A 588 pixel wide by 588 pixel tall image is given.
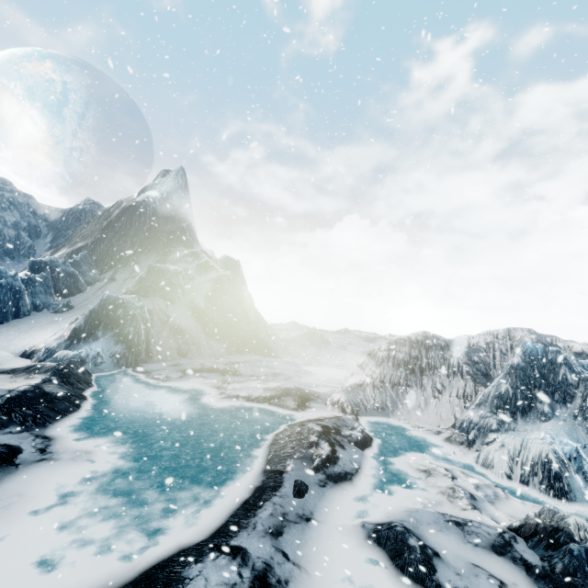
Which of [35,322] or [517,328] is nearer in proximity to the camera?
[517,328]

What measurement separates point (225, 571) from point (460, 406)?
16173 millimetres

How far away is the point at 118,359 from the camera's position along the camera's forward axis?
2392 cm

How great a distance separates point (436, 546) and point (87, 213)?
9312 centimetres

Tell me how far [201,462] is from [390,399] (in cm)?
1217

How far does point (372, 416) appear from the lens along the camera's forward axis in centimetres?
1709

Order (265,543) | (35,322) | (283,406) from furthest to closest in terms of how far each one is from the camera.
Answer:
(35,322) > (283,406) > (265,543)

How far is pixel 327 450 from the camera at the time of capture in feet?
36.0

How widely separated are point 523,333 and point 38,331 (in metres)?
40.4

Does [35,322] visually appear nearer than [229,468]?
No

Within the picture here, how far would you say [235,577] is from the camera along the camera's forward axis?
18.2 ft

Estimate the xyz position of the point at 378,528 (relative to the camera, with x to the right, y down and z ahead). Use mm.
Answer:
(2149, 5935, 7434)

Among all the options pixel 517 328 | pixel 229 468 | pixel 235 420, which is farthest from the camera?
pixel 517 328

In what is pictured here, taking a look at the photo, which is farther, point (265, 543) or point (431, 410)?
point (431, 410)

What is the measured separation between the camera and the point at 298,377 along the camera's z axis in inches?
1037

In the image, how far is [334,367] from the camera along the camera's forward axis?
34.8 metres

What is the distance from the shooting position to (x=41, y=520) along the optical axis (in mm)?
7199

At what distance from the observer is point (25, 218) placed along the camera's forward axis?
232ft

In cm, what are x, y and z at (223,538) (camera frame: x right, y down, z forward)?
(-157, 548, 658)

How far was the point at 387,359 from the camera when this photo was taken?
20656 mm

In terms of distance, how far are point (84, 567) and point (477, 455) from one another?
45.2ft

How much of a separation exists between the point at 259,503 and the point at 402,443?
8.95 m

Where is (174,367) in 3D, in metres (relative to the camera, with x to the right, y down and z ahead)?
(-9.83, 6.06, 24.09)
